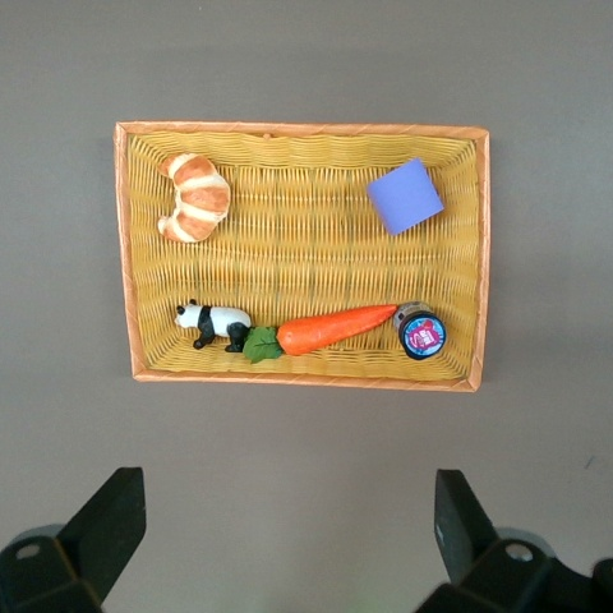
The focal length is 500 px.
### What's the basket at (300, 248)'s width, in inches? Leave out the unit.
10.9

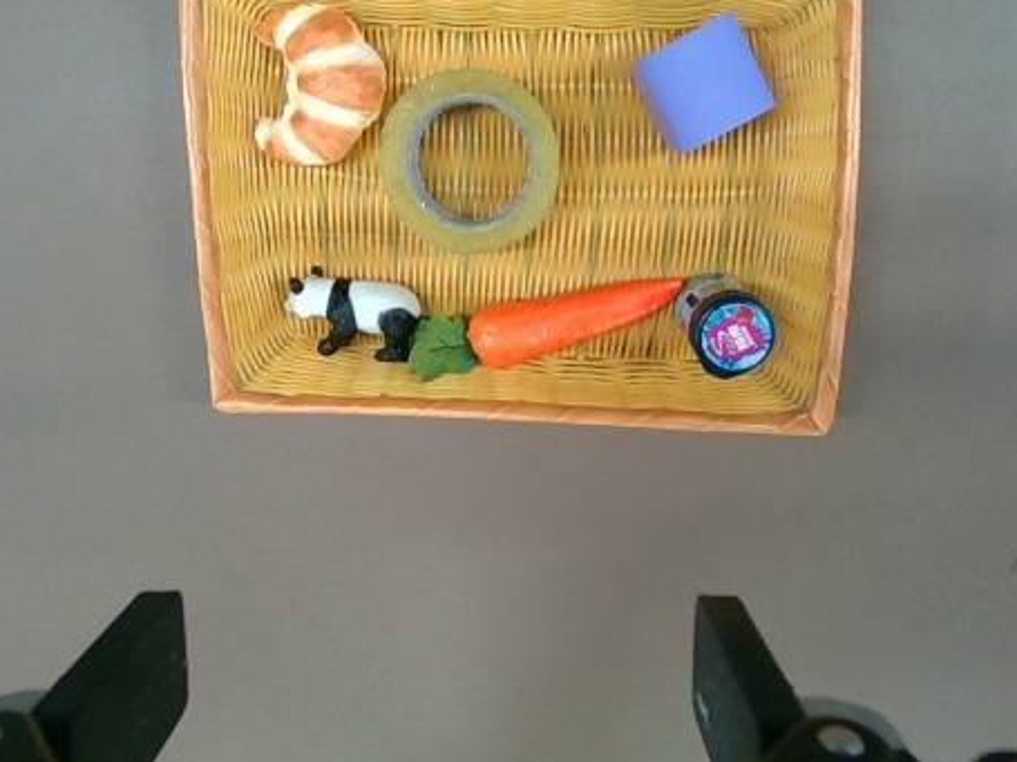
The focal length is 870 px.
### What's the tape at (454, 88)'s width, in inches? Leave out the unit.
4.3

